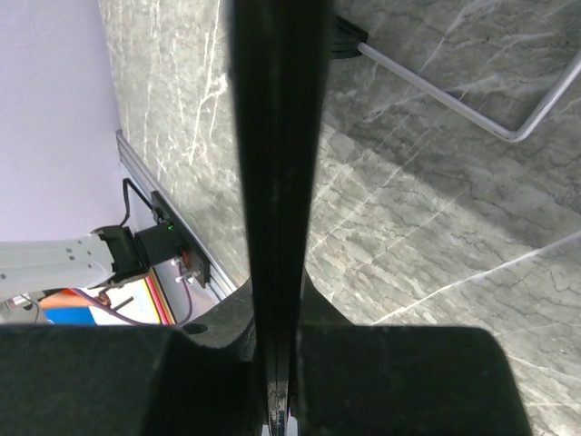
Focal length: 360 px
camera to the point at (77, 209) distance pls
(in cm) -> I'd estimate 78.7 centimeters.
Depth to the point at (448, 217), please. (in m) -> Roughly 0.198 meters.
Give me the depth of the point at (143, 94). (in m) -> Close to 0.533 meters.
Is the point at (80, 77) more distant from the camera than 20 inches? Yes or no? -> yes
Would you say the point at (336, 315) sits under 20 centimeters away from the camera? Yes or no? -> yes
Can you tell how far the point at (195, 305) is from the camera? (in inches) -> It's roughly 26.5 inches from the lens.
